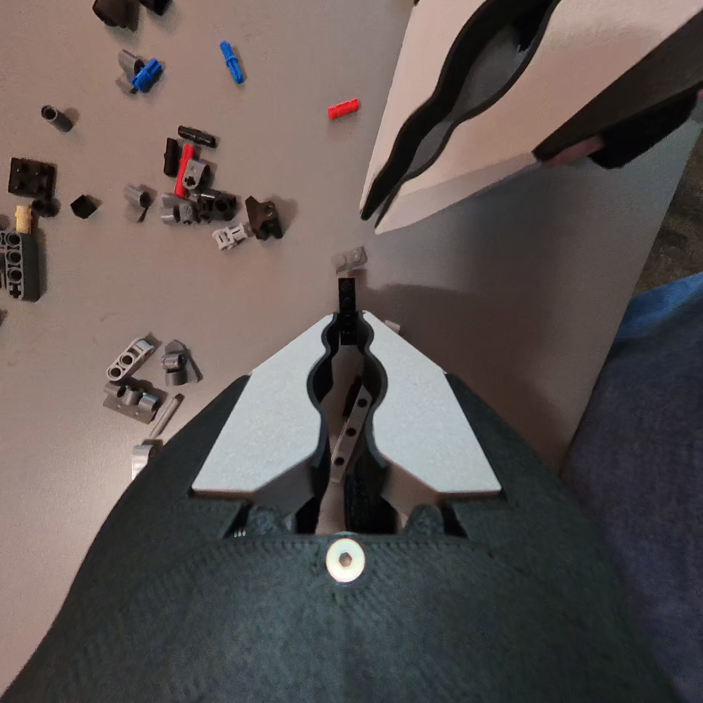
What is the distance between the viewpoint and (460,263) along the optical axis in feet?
0.535

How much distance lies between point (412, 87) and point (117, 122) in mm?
140

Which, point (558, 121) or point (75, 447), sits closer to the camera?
point (558, 121)

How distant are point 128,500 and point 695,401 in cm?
19.0

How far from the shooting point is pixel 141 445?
0.499 feet

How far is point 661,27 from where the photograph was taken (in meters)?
0.068

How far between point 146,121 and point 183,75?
0.028m

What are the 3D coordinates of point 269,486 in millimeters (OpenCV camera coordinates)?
(-17, 28, 64)

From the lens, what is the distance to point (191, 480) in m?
0.065

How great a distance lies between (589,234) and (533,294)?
0.044 m

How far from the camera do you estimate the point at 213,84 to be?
0.146 m

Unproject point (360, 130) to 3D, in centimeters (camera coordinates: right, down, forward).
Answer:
(0.4, -11.2, 15.4)

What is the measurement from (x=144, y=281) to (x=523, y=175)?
0.663 feet

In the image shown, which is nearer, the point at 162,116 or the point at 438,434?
the point at 438,434

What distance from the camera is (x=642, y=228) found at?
0.170 metres

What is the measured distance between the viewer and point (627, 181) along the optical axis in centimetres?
16.7

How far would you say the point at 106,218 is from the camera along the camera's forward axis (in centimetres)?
14.6

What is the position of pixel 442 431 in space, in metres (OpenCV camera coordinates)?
(0.022, 0.020, 0.077)

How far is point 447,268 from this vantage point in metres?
0.163

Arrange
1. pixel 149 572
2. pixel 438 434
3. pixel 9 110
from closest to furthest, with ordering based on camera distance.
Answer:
1. pixel 149 572
2. pixel 438 434
3. pixel 9 110

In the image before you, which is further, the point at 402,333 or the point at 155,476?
the point at 402,333

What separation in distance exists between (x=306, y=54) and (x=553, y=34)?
0.121 m

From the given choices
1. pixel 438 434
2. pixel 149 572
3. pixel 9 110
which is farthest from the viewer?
pixel 9 110
